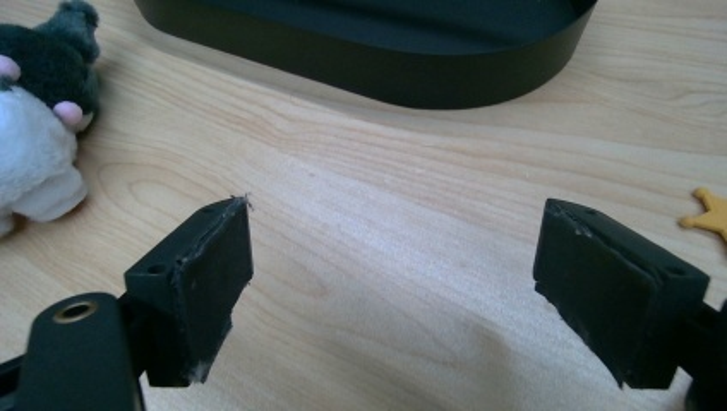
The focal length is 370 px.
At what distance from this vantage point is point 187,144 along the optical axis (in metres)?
0.175

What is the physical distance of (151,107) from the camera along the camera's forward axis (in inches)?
7.56

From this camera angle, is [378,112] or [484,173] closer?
[484,173]

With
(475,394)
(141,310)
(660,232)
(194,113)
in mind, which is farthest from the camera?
(194,113)

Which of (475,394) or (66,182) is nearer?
(475,394)

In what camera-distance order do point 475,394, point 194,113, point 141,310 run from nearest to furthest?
point 141,310, point 475,394, point 194,113

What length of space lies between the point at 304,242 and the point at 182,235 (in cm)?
6.8

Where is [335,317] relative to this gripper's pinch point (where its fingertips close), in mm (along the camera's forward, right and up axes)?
(12, -18, -31)

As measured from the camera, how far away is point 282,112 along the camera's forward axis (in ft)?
0.597

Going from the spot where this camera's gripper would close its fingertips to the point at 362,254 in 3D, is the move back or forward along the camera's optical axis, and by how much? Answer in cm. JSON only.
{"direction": "forward", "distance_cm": 2.4}

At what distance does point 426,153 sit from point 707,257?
4.11 inches

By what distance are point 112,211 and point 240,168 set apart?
56 mm

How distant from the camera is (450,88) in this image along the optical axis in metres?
0.163

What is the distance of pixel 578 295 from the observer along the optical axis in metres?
0.079

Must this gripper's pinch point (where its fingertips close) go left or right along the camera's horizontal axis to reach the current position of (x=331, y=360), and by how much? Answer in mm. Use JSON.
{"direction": "left", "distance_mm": 19}

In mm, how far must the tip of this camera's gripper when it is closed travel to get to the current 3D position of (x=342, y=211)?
39

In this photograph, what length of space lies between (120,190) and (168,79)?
0.075 m

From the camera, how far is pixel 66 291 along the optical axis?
137 millimetres

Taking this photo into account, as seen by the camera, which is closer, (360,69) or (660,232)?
(660,232)

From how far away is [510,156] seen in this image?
156 millimetres

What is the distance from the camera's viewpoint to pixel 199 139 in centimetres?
17.6

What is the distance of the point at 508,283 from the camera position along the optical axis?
126 mm

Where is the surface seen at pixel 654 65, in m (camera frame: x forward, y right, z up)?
(0.180, 0.142, 0.068)

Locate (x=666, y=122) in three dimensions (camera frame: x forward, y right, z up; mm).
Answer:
(160, 131, 36)

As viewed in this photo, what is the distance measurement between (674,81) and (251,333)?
0.706 feet

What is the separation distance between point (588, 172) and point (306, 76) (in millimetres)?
139

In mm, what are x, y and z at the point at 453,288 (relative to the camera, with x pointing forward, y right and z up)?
(127, 31, -28)
